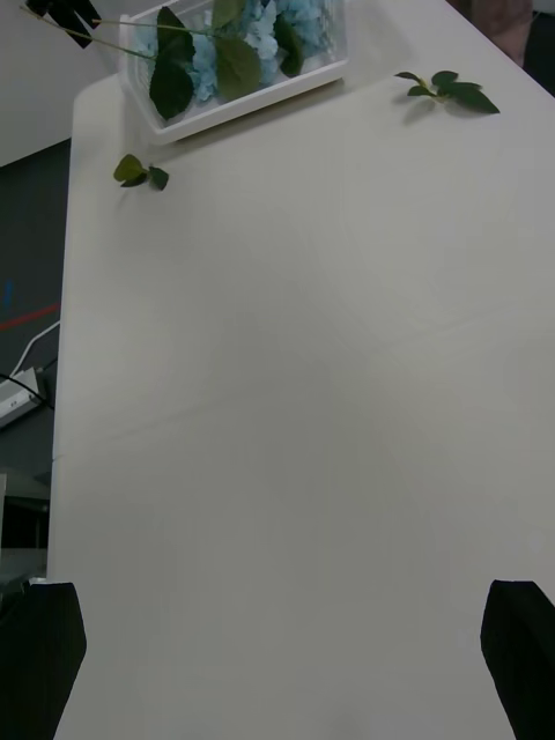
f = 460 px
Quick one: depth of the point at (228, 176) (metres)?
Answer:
0.694 m
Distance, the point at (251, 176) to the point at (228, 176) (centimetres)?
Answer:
4.0 cm
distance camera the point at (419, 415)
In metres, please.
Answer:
0.430 m
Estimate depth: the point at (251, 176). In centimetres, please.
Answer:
67.9 cm
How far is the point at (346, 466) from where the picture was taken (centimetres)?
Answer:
42.5 cm
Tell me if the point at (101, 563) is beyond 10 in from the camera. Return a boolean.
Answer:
true
